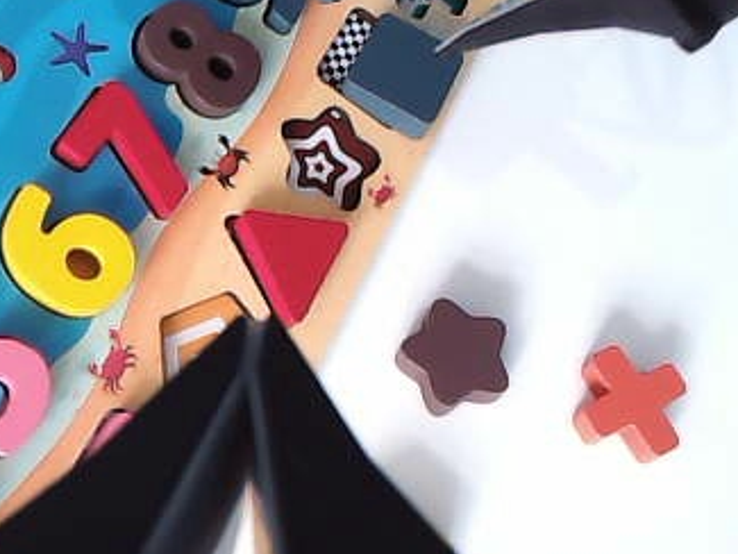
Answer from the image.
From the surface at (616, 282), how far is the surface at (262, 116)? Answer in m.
Approximately 0.145 meters
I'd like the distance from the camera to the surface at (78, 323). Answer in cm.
Approximately 27.7 centimeters
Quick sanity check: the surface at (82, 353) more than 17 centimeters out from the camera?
Yep
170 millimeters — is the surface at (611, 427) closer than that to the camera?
Nope
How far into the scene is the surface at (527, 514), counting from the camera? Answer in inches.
Approximately 13.3 inches
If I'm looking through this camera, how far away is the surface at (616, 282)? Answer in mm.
Approximately 376 millimeters
